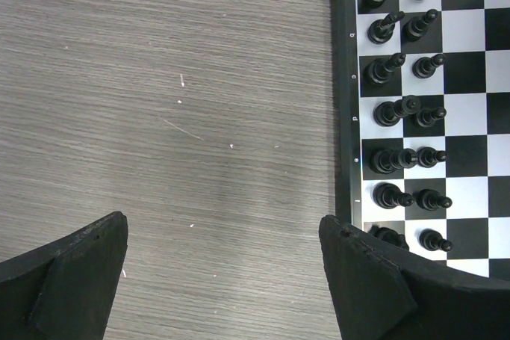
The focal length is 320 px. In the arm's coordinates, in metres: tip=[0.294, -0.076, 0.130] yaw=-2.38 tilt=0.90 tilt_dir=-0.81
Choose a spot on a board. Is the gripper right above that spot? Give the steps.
Board: pixel (485, 33)
Where the gripper would land: (224, 207)
Error right in the image ≈ 0.196 m
Error up in the image ≈ 0.132 m
Image right, in the arm's axes = (cos(yaw), sin(yaw)) = (cos(-2.38), sin(-2.38)) = (-0.724, -0.690)
Image up, in the arm's axes = (-sin(yaw), cos(yaw)) = (0.690, -0.724)
Move = error right × image right + error up × image up = 0.196 × (-0.724, -0.690) + 0.132 × (0.690, -0.724) = (-0.051, -0.231) m
Target = tip + move = (0.294, -0.076) + (-0.051, -0.231) = (0.243, -0.307) m
Length of the move = √((-0.051)² + (-0.231)²) = 0.237 m
Lined up (within 0.02 m)? 0.237 ≥ 0.02, so no
